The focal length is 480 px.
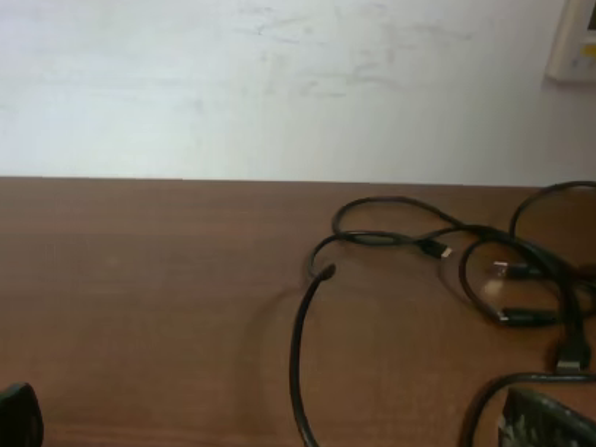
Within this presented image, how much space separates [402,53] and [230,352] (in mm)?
399

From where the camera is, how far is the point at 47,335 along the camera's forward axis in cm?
34.8

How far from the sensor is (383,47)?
553 mm

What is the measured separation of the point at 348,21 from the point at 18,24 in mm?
372

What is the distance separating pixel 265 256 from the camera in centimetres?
46.1

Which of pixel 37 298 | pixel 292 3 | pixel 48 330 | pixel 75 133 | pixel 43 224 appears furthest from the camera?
pixel 75 133

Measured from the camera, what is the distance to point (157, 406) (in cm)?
29.7

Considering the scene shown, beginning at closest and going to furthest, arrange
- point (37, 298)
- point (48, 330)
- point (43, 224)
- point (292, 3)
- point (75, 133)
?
point (48, 330) < point (37, 298) < point (43, 224) < point (292, 3) < point (75, 133)

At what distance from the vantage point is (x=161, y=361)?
33.1 centimetres

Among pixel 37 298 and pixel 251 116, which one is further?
pixel 251 116

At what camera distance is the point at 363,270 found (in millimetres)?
449

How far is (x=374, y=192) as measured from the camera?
608 mm

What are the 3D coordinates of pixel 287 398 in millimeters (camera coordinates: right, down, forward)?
(-7, 115, 311)

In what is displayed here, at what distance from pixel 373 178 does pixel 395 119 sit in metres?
0.082

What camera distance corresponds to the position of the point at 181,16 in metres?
0.526

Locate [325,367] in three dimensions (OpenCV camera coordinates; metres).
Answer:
(0.019, 0.103, 0.337)

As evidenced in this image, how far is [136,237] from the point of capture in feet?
1.582

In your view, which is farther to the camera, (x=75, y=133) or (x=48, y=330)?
(x=75, y=133)

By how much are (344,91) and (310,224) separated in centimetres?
17.2

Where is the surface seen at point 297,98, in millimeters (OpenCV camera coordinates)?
(-1, -151, 577)

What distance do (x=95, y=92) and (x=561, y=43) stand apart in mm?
542

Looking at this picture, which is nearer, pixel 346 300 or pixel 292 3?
pixel 346 300

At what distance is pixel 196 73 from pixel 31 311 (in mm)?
325
